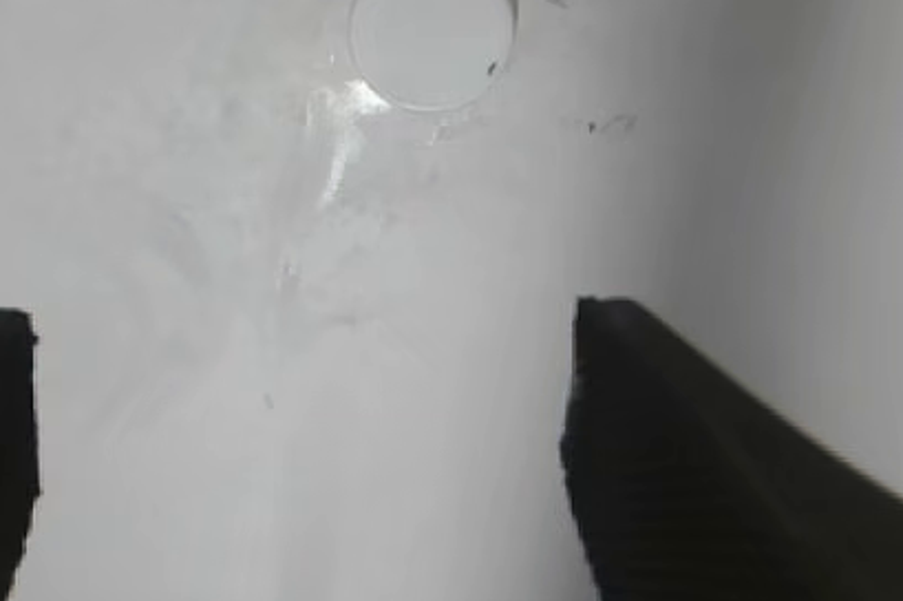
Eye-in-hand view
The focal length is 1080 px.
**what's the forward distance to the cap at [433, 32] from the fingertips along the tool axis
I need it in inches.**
5.6 in.

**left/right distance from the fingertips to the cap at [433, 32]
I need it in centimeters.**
3.3 cm right.

